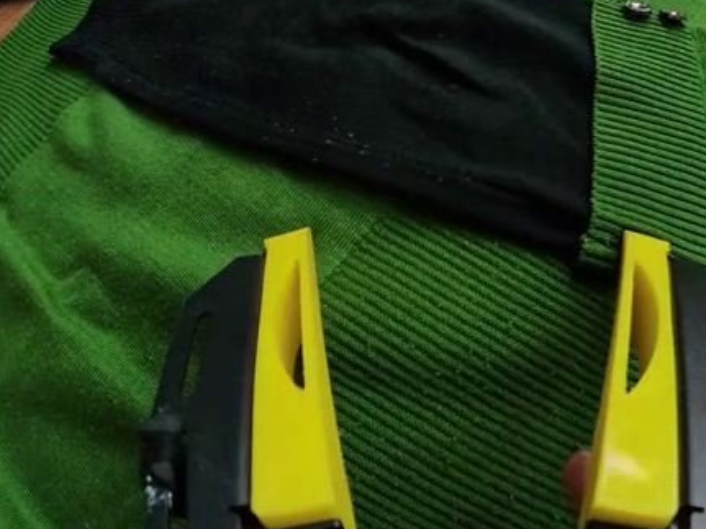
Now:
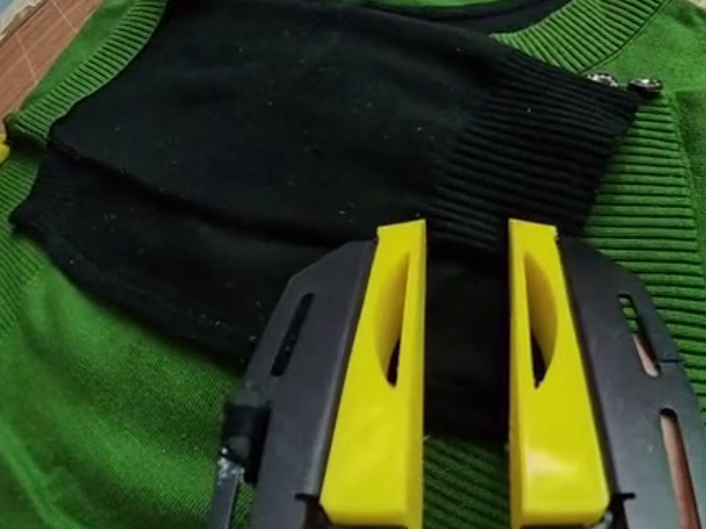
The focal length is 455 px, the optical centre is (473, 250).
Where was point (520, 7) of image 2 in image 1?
out of view
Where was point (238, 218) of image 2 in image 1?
[318, 55]
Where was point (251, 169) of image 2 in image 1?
[333, 20]
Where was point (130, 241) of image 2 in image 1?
[197, 66]
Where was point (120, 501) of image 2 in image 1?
[152, 296]
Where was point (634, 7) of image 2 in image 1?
out of view
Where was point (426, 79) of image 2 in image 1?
out of view
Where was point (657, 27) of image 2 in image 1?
out of view
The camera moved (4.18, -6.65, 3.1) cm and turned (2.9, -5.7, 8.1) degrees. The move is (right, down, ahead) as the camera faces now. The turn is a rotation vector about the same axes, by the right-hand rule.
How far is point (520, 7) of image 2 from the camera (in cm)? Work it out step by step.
Same point in image 1: out of view, so can't triangulate
Depth ~ 26.1 cm
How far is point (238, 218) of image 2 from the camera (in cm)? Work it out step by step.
Same point in image 1: (318, 55)
Lens distortion: too large to triangulate
Depth ~ 20.6 cm
